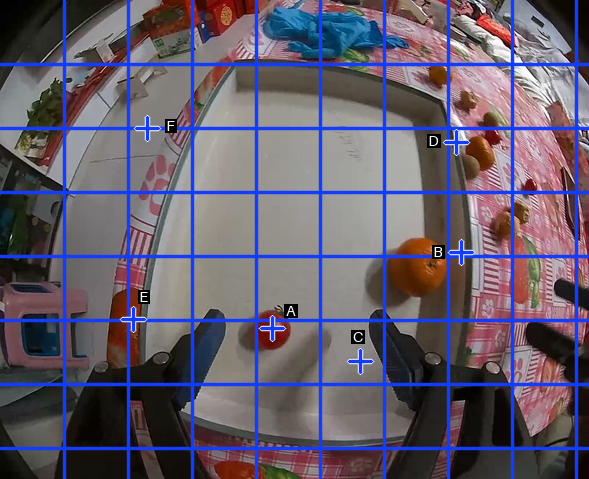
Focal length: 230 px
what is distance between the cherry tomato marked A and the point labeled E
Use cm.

9.7

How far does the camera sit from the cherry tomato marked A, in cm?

12.9

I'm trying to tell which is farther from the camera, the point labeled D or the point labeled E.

point labeled D

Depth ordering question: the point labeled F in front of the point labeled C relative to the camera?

Nope

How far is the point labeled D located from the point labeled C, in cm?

19.8

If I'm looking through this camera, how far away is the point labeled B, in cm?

13.3

